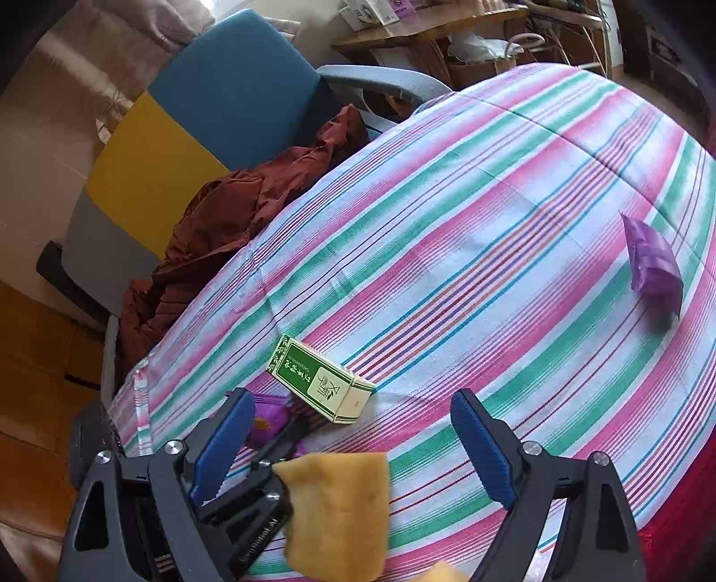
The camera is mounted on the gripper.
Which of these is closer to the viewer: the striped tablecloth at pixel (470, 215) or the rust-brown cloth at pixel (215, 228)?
striped tablecloth
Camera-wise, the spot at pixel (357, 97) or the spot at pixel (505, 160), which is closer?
spot at pixel (505, 160)
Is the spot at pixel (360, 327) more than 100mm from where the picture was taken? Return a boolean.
True
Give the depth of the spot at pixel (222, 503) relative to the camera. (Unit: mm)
122
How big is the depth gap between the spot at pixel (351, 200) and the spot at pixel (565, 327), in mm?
127
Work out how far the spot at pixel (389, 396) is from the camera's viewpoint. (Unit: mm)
173
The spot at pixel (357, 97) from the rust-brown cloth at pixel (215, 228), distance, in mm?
908
